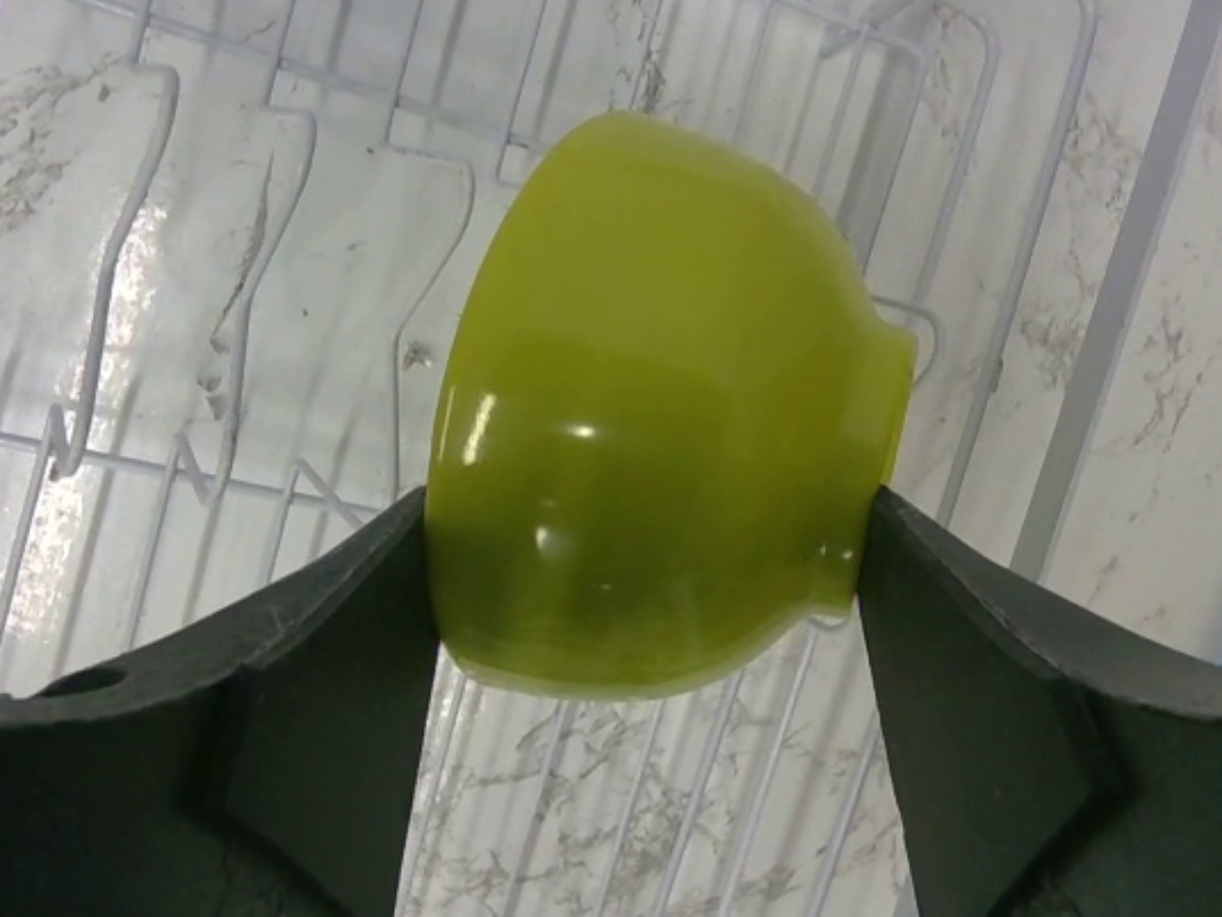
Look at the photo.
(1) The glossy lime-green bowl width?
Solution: 6.5 cm
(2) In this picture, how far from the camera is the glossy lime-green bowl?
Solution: 12.2 cm
